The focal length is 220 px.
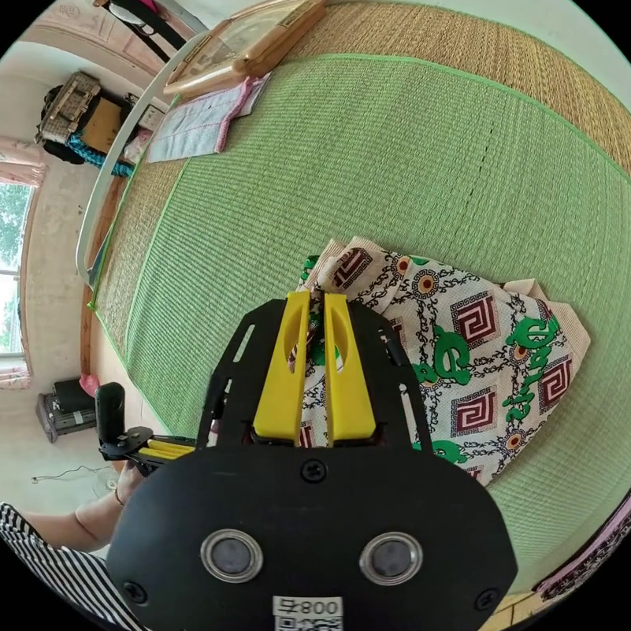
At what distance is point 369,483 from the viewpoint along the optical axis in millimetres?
45

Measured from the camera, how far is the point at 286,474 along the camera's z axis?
0.05 m

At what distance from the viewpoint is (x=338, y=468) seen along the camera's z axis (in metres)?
0.05

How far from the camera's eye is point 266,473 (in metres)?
0.05

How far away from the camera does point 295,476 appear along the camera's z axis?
4.6cm

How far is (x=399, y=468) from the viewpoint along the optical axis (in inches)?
1.85

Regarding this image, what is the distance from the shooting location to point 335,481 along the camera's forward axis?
0.04m
